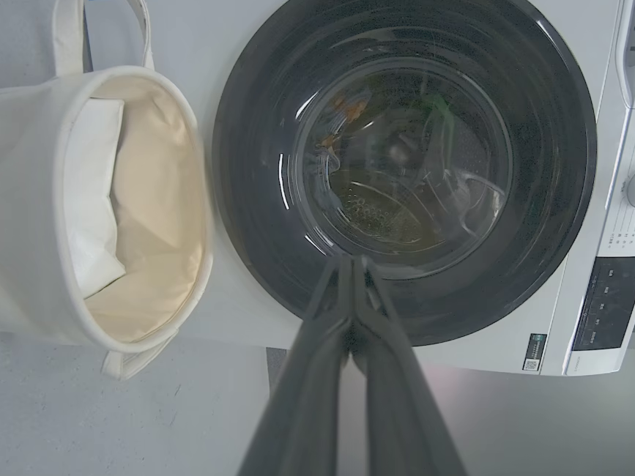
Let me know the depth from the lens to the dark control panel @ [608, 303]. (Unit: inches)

Approximately 18.8 in

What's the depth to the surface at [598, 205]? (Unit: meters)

Approximately 0.434 m

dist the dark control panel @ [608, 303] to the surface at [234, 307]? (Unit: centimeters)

Approximately 57.9 cm

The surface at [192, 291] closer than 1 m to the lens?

Yes

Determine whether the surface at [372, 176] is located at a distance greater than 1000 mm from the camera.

No

